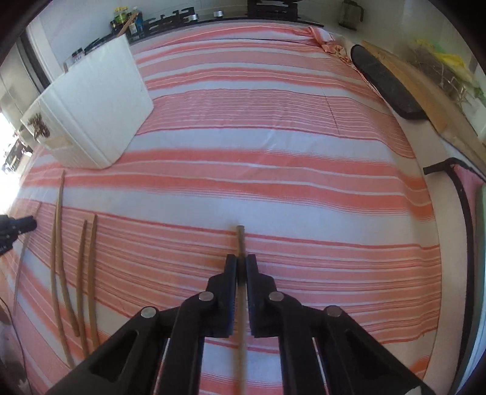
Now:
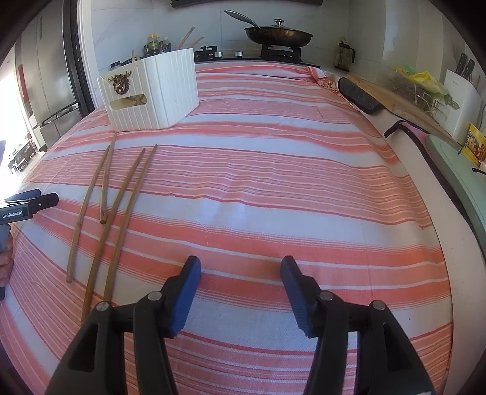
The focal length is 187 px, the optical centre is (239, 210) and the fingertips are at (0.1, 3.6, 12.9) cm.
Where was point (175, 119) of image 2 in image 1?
[116, 151]
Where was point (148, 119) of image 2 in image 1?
[84, 160]
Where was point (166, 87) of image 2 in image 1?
[87, 121]
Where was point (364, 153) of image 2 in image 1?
[392, 214]
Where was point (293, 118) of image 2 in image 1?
[290, 132]
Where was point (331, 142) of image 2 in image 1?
[346, 188]
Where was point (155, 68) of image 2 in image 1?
[60, 103]
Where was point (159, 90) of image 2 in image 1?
[78, 128]
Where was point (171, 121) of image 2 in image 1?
[111, 157]
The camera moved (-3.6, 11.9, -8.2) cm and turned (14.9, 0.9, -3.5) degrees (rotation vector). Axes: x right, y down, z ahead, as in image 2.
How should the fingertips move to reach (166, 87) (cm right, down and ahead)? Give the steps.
Same point in image 1: (87, 121)
Lens distortion: too large to triangulate
Depth by eye ≈ 21.9 cm
Right of the camera ≈ -10.9 cm
Down from the camera ≈ -18.2 cm
Offset = (right, down, depth) - fingertips = (-10.9, -18.2, 21.9) - (0.1, 3.6, 12.9) = (-11.0, -21.8, 9.0) cm
Is that point where the fingertips would close? no
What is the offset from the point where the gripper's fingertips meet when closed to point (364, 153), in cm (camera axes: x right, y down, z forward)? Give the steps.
Same point in image 1: (392, 214)
Lens distortion: too large to triangulate
Depth by eye ≈ 20.0 cm
Right of the camera ≈ 16.7 cm
Down from the camera ≈ -7.6 cm
Offset = (right, down, depth) - fingertips = (16.7, -7.6, 20.0) - (0.1, 3.6, 12.9) = (16.6, -11.2, 7.1) cm
Is that point where the fingertips would close? no
